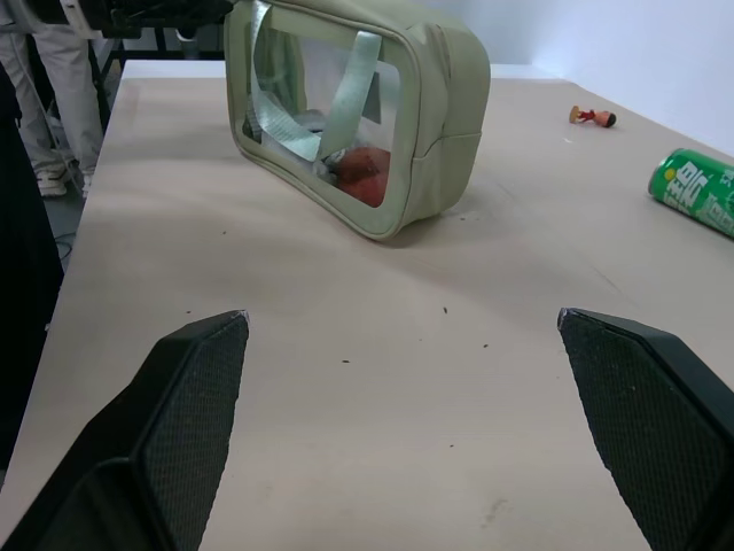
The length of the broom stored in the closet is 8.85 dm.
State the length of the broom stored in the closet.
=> 8.85 dm
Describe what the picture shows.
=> Two dark gripper fingers reach over a beige tabletop with a pale green bag that has clear windows, a green can lying on its side and a small reddish object, while a person's legs are partly visible in the background.
What's the z-distance of the surface at (x=340, y=458) from the camera in cm? A rough figure will do. Write numbers in words.
=> twenty-two centimetres
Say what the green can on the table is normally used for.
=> Holding a drink
